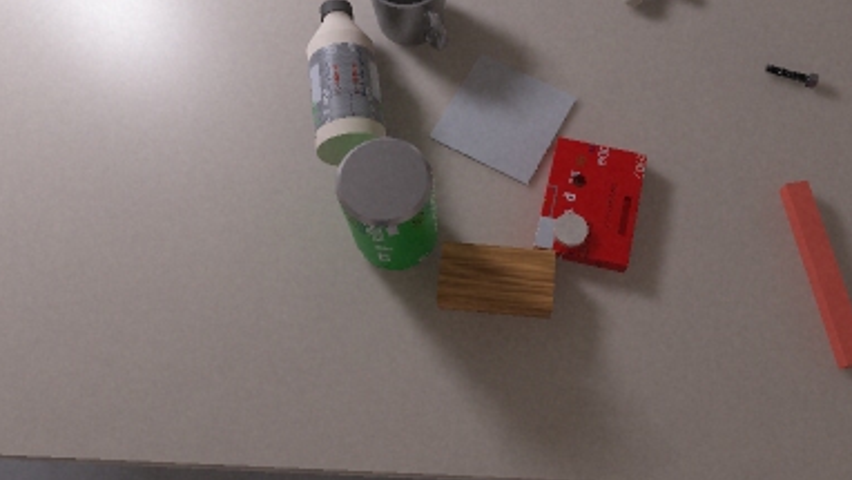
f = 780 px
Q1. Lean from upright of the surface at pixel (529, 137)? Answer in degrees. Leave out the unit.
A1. 90

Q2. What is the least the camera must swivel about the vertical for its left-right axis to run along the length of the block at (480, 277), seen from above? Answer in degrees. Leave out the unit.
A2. 7

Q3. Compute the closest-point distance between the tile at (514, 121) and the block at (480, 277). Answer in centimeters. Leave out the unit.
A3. 7.0

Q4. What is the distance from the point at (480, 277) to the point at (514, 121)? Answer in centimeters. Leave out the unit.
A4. 16.5

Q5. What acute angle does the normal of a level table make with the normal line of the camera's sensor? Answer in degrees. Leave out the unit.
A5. 21

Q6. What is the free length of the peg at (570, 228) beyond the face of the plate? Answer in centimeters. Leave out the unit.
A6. 0.7

